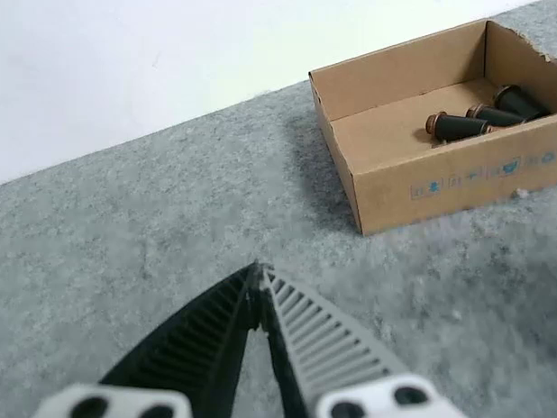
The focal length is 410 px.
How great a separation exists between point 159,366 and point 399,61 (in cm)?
31.6

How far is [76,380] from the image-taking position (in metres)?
0.238

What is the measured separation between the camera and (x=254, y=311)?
0.401 feet

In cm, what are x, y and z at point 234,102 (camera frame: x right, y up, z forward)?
(-4.8, 11.6, 44.4)

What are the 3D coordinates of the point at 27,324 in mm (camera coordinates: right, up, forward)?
(-173, -80, 283)

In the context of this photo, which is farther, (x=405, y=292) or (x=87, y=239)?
(x=87, y=239)

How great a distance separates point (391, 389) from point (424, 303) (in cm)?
14.8

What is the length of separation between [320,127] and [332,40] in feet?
0.384

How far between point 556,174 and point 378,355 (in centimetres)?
21.3

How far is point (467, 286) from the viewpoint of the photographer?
0.212m

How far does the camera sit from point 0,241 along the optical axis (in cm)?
36.8

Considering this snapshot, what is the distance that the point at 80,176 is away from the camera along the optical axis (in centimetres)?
41.9

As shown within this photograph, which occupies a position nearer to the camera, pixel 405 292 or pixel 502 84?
pixel 405 292

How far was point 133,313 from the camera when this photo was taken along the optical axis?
26.4cm

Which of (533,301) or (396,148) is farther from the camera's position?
(396,148)

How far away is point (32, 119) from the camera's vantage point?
0.421m

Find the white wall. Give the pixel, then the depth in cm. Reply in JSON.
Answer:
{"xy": [130, 66], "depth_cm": 40.5}

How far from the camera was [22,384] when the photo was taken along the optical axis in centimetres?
24.6
